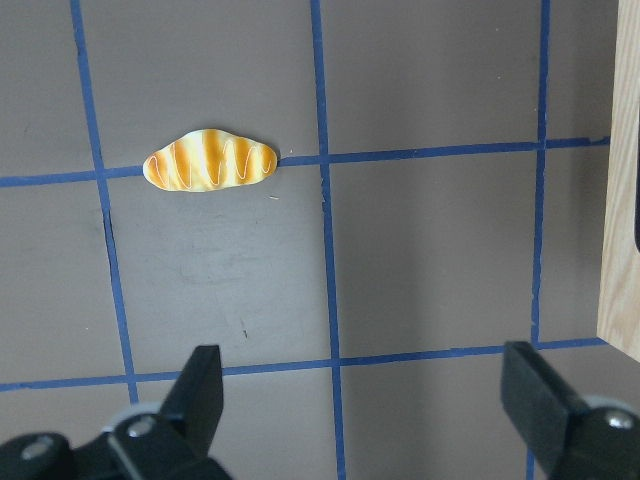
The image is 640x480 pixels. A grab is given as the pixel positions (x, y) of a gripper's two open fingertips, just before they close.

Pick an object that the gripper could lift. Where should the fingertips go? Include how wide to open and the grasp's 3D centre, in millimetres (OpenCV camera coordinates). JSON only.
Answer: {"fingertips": [[208, 120], [215, 198]], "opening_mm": 81, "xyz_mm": [-122, -82, 492]}

